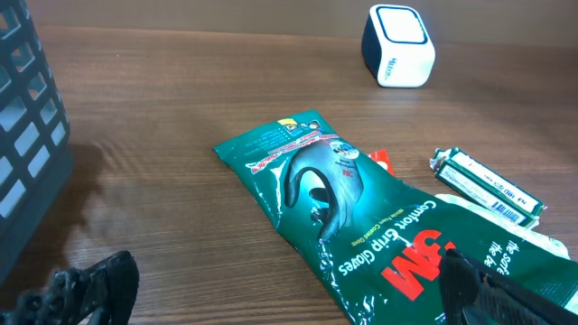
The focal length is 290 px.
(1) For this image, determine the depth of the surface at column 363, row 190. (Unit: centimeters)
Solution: 28cm
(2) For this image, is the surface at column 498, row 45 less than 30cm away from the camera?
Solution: no
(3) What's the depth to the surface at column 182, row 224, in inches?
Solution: 10in
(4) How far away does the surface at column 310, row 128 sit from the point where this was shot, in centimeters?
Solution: 34cm
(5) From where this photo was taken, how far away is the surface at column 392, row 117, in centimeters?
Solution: 41cm
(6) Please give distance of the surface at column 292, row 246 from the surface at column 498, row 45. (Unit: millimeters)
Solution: 694mm
